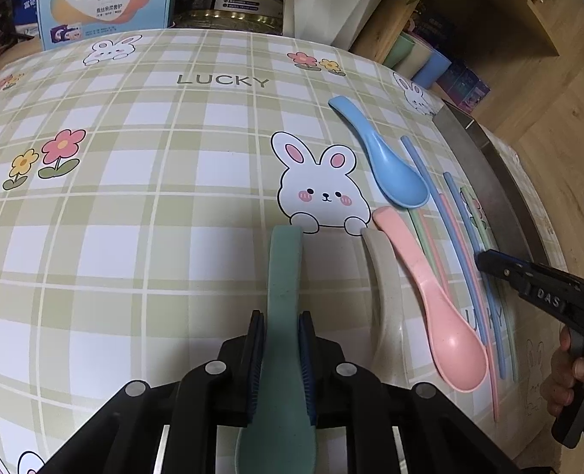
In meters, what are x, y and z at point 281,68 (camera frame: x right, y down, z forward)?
(-0.009, -0.200, 0.267)

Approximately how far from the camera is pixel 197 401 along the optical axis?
0.056 metres

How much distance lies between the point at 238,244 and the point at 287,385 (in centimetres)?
8.2

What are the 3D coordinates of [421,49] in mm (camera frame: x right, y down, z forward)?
(260, -372, 377)

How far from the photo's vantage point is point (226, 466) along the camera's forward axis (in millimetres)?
87

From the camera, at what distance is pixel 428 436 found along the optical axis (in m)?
0.043

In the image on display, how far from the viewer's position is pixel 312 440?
0.243 ft

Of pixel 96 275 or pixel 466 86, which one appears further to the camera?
pixel 466 86

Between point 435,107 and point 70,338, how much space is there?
55.5 cm

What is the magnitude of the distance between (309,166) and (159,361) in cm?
16.2

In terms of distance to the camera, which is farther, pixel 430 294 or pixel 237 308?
pixel 430 294

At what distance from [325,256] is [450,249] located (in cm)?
12.9

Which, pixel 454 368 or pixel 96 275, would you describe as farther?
pixel 454 368

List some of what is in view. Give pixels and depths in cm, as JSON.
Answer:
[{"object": "green spoon", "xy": [281, 394], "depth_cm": 8.7}, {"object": "cloth", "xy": [109, 223], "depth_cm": 12.6}]

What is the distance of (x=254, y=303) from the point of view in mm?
133

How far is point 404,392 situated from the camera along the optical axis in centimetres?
6.6

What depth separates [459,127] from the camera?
0.290 metres

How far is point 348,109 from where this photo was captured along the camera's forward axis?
0.740 ft
